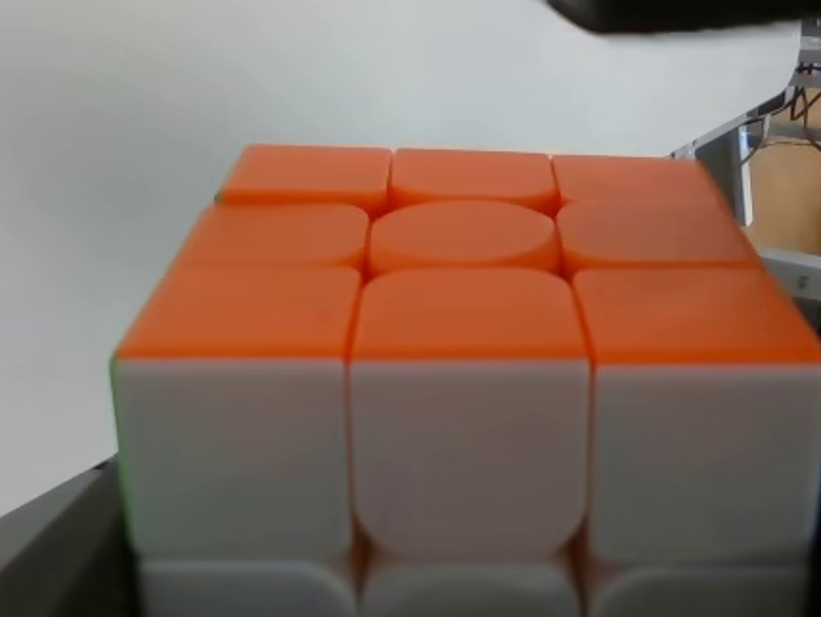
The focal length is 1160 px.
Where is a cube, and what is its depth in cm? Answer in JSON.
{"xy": [469, 376], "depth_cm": 8.4}
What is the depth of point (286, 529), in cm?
8.8
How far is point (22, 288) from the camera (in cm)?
35.4
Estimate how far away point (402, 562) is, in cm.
8.9
